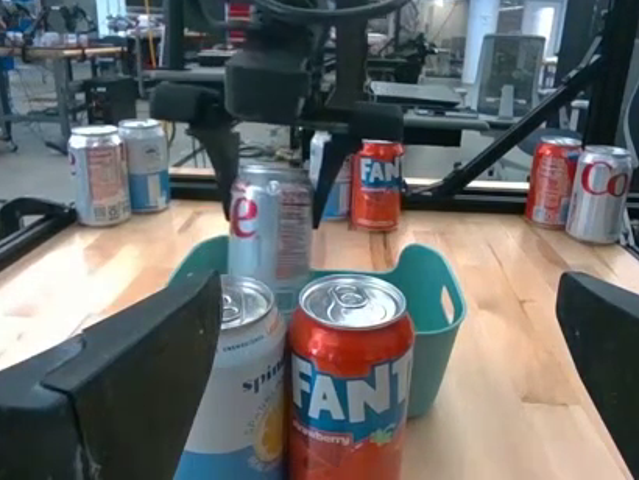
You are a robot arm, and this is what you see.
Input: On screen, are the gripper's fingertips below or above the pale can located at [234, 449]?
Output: above
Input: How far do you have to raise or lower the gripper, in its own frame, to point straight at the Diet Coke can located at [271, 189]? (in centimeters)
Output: down by 4.4
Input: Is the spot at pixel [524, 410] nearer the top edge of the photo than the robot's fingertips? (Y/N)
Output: N
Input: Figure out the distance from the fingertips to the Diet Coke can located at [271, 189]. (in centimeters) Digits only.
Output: 21.7
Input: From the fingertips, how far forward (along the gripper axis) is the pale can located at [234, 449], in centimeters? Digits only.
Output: 8.6
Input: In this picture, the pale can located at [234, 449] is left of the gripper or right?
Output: left
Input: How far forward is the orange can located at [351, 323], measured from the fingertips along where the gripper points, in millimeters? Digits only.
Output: 100
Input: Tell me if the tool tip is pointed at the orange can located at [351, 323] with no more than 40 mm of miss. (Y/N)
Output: N
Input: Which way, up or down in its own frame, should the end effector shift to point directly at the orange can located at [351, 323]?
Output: down
